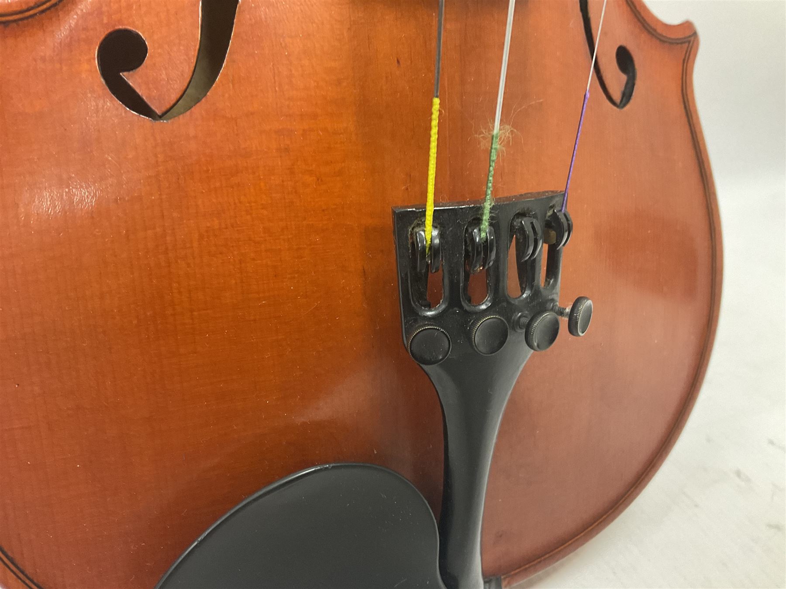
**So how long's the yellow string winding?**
3.9 cm.

